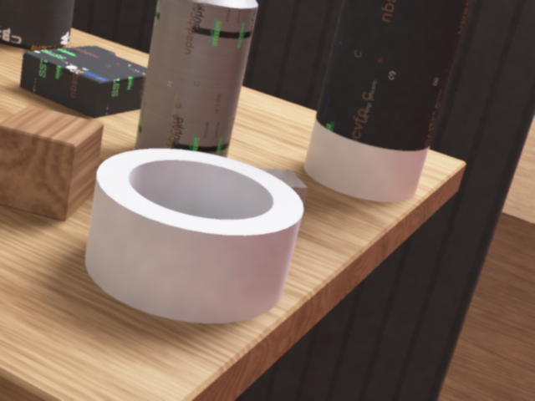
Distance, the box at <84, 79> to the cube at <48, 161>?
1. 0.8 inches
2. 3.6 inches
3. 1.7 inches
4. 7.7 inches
4
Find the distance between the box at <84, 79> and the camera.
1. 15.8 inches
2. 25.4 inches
2
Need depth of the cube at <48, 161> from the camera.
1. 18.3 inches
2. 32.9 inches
1
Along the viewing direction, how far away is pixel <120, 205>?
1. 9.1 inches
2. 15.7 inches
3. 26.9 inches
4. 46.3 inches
2
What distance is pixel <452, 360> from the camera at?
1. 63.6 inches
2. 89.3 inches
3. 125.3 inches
2
